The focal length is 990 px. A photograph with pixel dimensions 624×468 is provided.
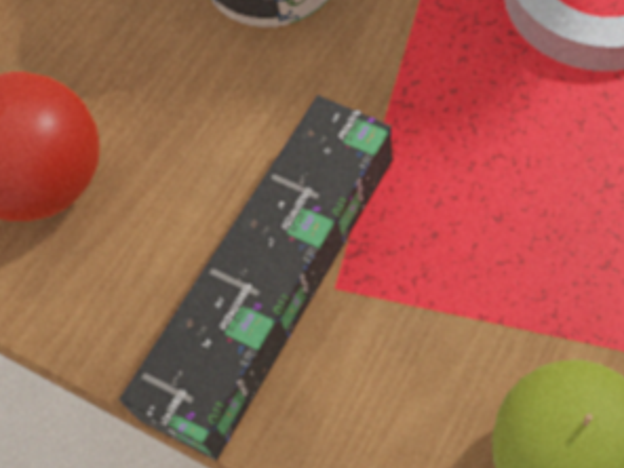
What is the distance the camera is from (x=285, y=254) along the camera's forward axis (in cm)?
48.8

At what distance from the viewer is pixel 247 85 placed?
58.1 cm

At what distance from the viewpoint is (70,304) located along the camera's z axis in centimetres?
53.1

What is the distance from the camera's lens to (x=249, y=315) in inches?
18.73

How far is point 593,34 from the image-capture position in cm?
54.3

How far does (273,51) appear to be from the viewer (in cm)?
59.0
